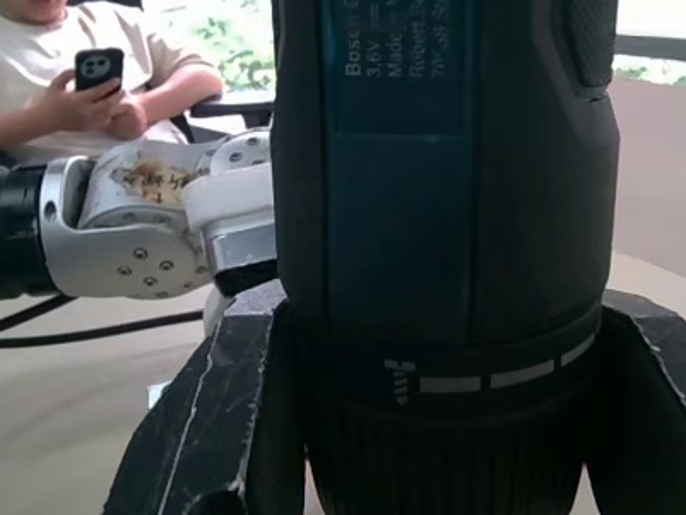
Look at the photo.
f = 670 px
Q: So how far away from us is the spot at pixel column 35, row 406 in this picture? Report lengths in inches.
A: About 13.1 inches.
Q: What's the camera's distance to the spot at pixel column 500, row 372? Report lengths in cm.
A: Looks like 6.9 centimetres.
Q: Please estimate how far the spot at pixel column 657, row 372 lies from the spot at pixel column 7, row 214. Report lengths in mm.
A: Just about 261 millimetres.
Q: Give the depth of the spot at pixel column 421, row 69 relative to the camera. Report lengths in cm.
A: I'd estimate 6.2 centimetres.
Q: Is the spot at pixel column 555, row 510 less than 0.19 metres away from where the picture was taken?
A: Yes.
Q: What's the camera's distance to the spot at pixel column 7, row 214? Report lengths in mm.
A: 269 millimetres or so.
